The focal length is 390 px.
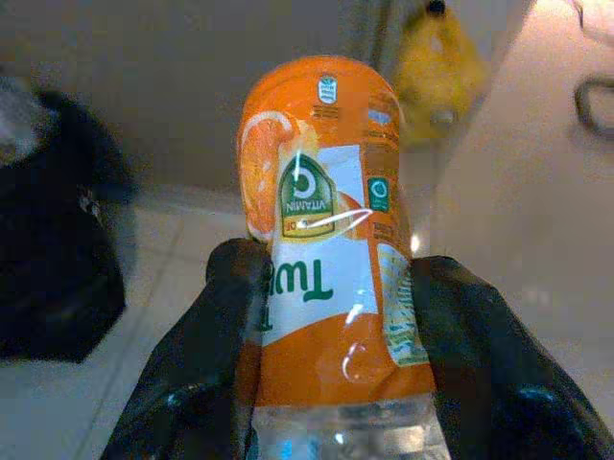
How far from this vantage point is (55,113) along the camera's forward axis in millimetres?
616

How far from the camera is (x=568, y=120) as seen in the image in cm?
107.4

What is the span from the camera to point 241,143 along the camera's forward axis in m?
0.112

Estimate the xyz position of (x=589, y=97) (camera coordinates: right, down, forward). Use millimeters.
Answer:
(803, -380, 1117)

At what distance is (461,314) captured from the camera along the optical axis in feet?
0.237

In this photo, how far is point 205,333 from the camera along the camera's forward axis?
0.213 feet

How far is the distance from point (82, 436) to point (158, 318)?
21.8 cm

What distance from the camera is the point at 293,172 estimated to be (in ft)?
0.317

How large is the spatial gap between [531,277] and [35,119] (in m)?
0.972

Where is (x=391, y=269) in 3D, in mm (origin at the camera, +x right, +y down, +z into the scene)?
(19, 9, 89)

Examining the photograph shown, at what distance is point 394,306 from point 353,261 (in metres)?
0.013

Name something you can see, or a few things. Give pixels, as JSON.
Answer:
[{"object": "clear plastic bottle", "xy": [326, 230]}]

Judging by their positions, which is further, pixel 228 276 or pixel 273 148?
pixel 273 148

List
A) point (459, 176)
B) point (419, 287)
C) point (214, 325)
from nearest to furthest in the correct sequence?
point (214, 325), point (419, 287), point (459, 176)

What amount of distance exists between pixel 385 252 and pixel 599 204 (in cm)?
109.4

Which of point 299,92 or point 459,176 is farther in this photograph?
point 459,176

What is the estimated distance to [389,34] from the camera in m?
0.448

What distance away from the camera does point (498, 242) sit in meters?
0.884
